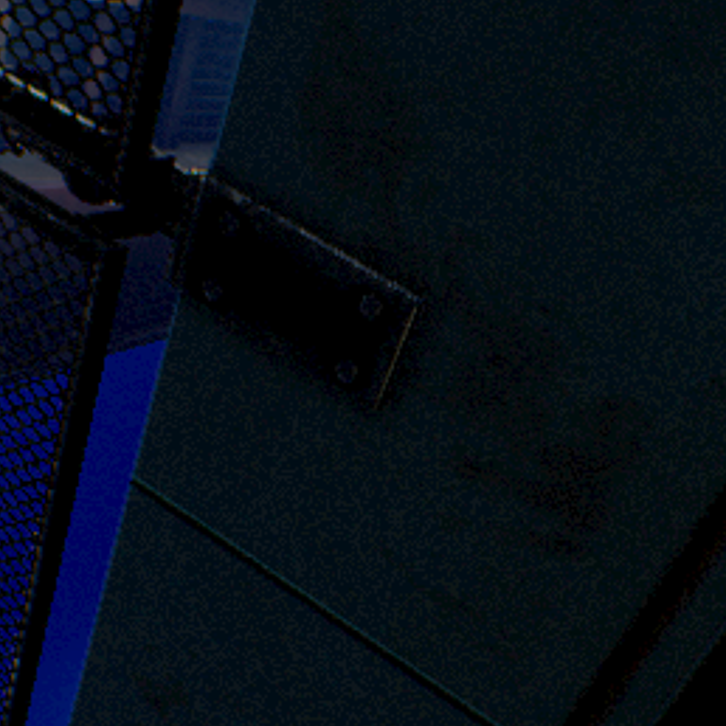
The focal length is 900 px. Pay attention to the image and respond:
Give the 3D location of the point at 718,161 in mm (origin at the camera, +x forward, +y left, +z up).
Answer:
(1521, -600, 325)

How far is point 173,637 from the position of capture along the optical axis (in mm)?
2449

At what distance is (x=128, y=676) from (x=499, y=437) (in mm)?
1444

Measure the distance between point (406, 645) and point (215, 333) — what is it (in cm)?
85

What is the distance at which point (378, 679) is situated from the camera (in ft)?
6.97

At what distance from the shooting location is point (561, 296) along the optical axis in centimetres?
170

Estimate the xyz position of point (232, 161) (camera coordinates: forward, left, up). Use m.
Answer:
(2.01, 0.26, 0.41)

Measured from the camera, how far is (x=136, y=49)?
1902mm

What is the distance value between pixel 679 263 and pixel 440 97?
54 centimetres

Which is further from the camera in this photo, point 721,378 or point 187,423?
point 187,423

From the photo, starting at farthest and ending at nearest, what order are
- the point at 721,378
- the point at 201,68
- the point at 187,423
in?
1. the point at 201,68
2. the point at 187,423
3. the point at 721,378

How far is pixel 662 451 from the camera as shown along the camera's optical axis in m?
1.66

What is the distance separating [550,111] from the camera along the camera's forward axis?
1.65 meters

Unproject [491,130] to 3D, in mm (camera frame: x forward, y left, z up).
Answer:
(1708, -243, 410)

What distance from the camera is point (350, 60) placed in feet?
5.97

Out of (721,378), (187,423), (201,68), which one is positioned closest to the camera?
(721,378)

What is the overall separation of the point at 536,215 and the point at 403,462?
1.97ft

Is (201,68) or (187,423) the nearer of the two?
(187,423)

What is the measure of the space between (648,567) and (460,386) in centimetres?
53

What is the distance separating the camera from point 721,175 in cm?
152

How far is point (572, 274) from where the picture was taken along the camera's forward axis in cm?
168

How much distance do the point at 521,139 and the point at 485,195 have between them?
120 mm
